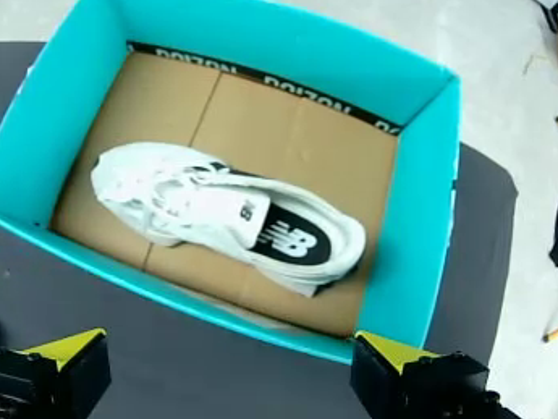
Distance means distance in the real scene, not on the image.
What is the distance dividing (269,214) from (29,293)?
31.9 cm

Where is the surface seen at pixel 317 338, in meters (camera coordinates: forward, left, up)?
(0.310, -0.039, -0.122)

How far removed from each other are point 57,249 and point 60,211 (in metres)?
0.179

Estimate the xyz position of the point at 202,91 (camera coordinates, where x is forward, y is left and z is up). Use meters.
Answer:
(0.417, 0.095, 0.153)

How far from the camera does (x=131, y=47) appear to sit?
1.335 feet

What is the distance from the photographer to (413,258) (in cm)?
30.4

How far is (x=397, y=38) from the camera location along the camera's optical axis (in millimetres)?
1450

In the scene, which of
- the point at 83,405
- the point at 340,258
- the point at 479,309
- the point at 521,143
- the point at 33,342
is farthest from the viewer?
the point at 521,143

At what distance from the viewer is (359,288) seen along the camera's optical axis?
390mm

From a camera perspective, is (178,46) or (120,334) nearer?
(120,334)

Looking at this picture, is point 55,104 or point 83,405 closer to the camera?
point 83,405

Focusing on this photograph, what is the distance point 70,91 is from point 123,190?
0.148 meters

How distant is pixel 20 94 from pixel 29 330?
0.292 meters

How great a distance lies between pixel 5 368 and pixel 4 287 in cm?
41.8

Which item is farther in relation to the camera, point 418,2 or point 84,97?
point 418,2

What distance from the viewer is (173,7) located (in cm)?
31.5

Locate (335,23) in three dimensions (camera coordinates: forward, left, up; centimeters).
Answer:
(29.0, -5.9, 17.6)

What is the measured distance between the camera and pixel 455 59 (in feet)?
4.863

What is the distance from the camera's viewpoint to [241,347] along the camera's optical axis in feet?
1.202

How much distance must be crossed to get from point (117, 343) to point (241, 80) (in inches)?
14.38

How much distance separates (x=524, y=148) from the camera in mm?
1442

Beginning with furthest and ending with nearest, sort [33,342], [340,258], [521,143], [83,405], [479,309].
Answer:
[521,143] → [479,309] → [33,342] → [340,258] → [83,405]

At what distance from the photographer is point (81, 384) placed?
0.073 m
